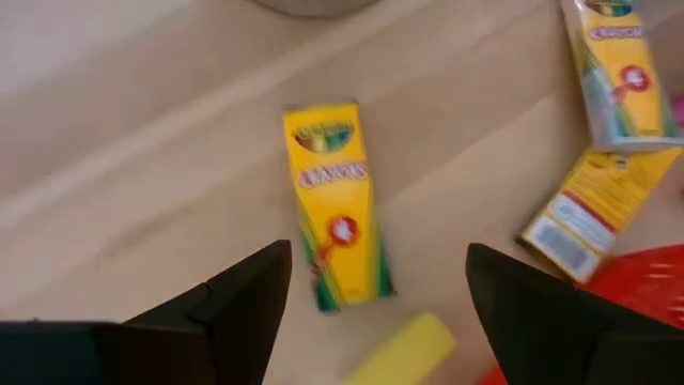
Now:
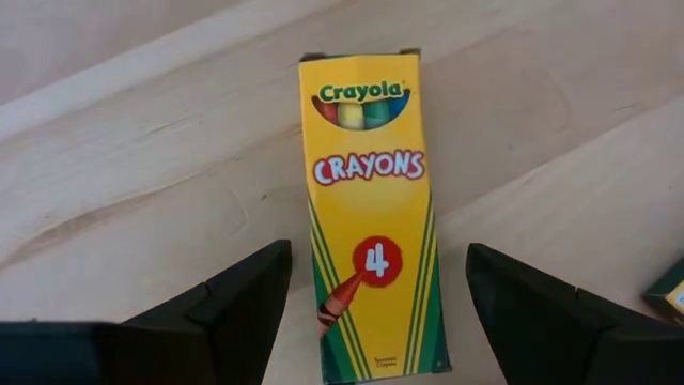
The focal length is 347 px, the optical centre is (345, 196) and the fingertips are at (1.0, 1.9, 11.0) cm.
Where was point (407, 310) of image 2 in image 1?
[365, 260]
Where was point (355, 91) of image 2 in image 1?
[320, 130]
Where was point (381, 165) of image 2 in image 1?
[341, 173]
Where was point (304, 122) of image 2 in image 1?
[289, 152]
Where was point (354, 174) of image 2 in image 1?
[325, 180]
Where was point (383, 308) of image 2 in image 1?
[350, 260]
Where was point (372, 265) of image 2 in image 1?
[341, 235]
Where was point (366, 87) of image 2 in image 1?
[327, 126]
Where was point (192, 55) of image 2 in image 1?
[206, 116]
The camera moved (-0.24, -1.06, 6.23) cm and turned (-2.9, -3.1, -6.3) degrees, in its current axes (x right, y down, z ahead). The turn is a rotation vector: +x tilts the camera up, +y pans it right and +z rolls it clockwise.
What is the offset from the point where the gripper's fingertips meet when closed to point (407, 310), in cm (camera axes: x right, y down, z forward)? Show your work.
In image 1: (365, 260)
Lens distortion: small
With the camera's turn undone = (365, 260) rotated by (2.9, 3.1, 6.3) degrees = (377, 245)
Parallax in y = 245 - 310 = -65 px
Pixels from centre = 245 - 196 = 49 px
Depth = (focal length × move down - pixels from centre × move ahead) / parallax = (347 × (-1.06) - 49 × 6.23) / (-65) = (-367.82 - 305.27) / (-65) = -673.09 / (-65) = 10.4 cm
Right of the camera = (x - centre x) × depth / focal length = (407 - 345) × 10.4 / 347 = 1.9 cm
Down from the camera = (y - centre y) × depth / focal length = (310 - 196) × 10.4 / 347 = 3.4 cm
From the fingertips = (right, down, depth) - fingertips = (1.9, 3.4, 10.4) - (1.0, 1.9, 11.0) = (0.9, 1.5, -0.6) cm
If I closed now, would that point be between the fingertips? maybe
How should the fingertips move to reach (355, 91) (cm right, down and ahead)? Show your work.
In image 1: (320, 130)
Lens distortion: small, but the point shifts too little to triangulate reliably
Estimated depth ≈ 10.4 cm
Right of the camera = (x - centre x) × depth / focal length = (355 - 345) × 10.4 / 347 = 0.3 cm
Down from the camera = (y - centre y) × depth / focal length = (91 - 196) × 10.4 / 347 = -3.1 cm
From the fingertips = (right, down, depth) - fingertips = (0.3, -3.1, 10.4) - (1.0, 1.9, 11.0) = (-0.7, -5.0, -0.6) cm
If I closed now, would that point be between the fingertips? no
